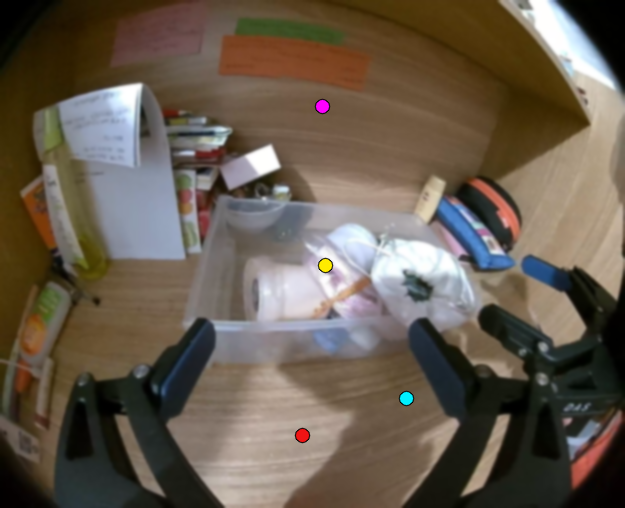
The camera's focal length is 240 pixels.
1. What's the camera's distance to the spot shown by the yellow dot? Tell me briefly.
About 6.6 in.
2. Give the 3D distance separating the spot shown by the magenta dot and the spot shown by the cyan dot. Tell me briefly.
Just about 14.0 in.
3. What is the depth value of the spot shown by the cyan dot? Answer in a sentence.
The depth is 7.2 in.
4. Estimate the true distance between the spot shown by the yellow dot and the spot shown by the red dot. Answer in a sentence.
I get 5.3 in.
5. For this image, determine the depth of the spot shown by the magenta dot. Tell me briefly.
Around 11.1 in.
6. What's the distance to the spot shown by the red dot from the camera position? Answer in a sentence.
I'd say 5.8 in.
